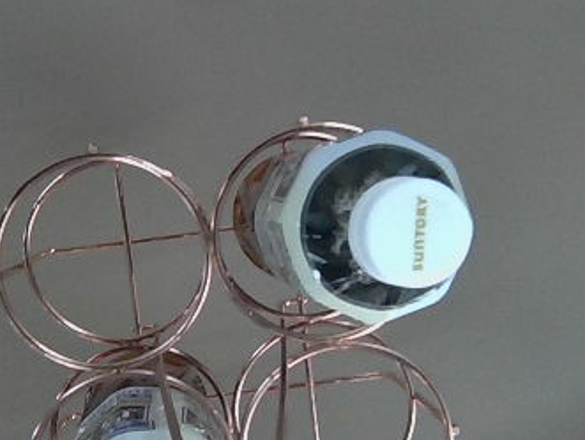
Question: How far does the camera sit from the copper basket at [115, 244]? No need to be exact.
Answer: roughly 0.53 m

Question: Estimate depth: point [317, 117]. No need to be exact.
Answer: roughly 0.54 m

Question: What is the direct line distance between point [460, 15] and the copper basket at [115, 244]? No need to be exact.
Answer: roughly 0.26 m

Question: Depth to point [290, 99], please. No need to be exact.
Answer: roughly 0.53 m

